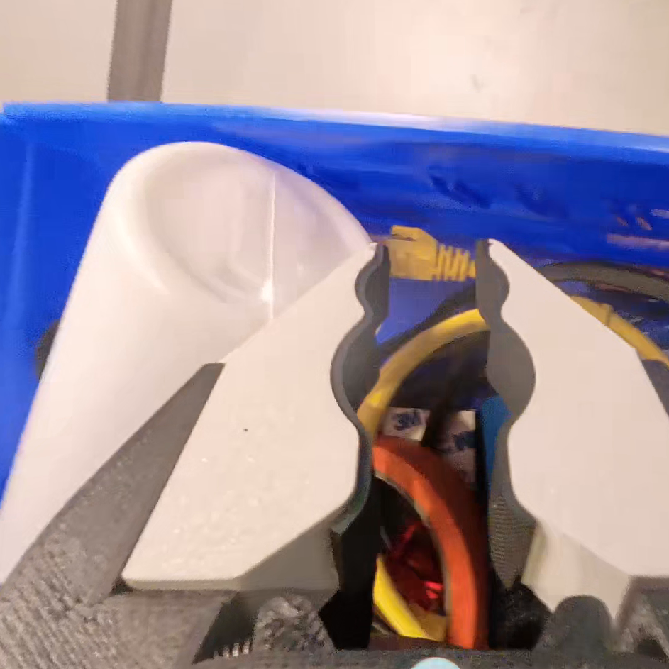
[request] Of the point at (x=606, y=127) and the blue bin at (x=564, y=144), which sits deeper in the scene?
[reply] point at (x=606, y=127)
[request] Tell which is farther away: the orange tape roll at (x=438, y=506) or the white plastic cup at (x=138, y=313).
[reply] orange tape roll
[request] From where this photo was taken, how far away is the point at (x=384, y=277)? (Unit: mm) Digits only.
[reply] 129
[request] I'm checking: the point at (x=63, y=72) further than 590mm from the camera? Write 1 for yes and 0 for no.
[reply] 0
[request] I want to know how far the point at (x=613, y=220) is from the camera. (Unit: mm) Digits only.
[reply] 131
[request] Which is farther away in this picture, the point at (x=211, y=168) or the point at (x=17, y=40)?
[reply] point at (x=17, y=40)
[request] What's the depth of the point at (x=377, y=450) in this frame? (Unit: mm) Digits only.
[reply] 198
